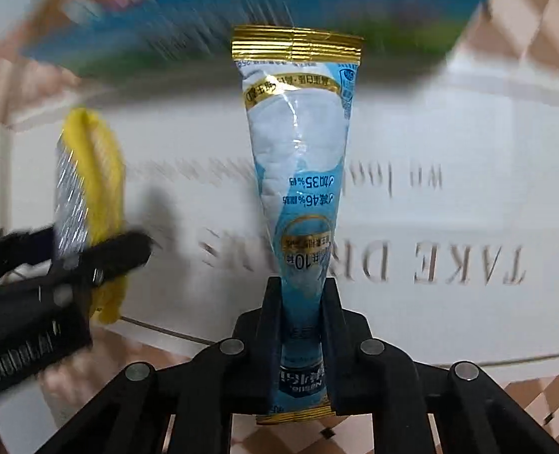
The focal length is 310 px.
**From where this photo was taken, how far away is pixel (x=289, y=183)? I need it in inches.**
Approx. 3.3 in

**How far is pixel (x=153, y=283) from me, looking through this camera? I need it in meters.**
Approx. 0.279 m

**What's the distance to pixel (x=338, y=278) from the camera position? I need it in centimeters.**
Approx. 23.1 cm

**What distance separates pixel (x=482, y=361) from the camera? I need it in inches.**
Approx. 8.2 in

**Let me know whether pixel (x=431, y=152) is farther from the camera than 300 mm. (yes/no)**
No

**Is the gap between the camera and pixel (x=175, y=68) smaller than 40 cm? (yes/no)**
Yes

